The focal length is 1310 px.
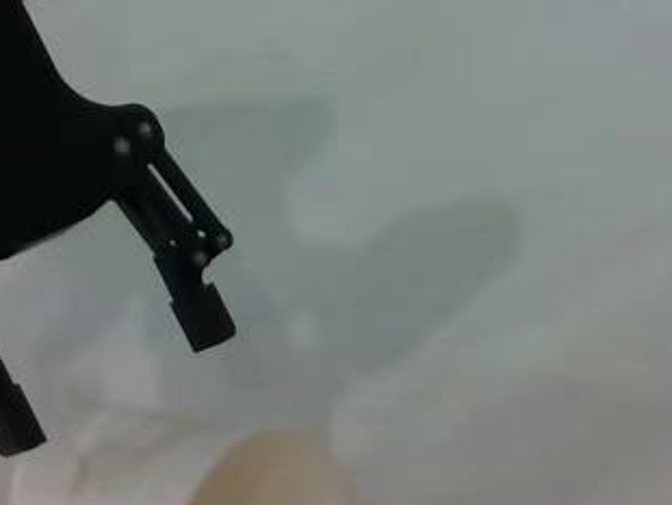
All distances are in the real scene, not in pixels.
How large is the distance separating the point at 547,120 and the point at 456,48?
0.277 ft

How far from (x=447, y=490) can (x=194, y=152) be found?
0.244 meters

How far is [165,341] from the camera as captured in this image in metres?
0.513

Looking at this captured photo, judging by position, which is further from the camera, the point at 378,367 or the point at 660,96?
the point at 660,96

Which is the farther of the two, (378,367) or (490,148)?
(490,148)

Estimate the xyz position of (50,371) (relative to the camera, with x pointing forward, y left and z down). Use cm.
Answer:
(51.2, 10.9, 4.5)

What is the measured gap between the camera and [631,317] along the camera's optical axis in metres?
0.474

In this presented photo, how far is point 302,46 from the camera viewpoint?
2.217 ft

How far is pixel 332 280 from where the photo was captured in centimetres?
52.3

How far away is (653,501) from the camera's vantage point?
41.1 cm

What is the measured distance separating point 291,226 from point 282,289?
0.132ft

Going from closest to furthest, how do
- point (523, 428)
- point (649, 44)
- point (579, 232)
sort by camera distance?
point (523, 428) < point (579, 232) < point (649, 44)

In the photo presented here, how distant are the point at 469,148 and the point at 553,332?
0.126 metres

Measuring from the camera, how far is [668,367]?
0.453 metres

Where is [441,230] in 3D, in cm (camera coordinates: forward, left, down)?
(53.3, -4.3, -0.9)

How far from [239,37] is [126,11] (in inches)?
3.61

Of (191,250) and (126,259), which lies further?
(126,259)

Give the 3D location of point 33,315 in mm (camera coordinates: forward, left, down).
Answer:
(541, 123, 25)

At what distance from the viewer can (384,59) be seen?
0.649 m

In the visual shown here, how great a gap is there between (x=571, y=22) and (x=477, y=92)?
0.235 feet

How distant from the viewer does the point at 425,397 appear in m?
0.462

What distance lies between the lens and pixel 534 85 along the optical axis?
60.4 cm

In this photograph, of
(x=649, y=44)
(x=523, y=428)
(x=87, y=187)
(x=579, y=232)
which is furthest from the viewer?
(x=649, y=44)
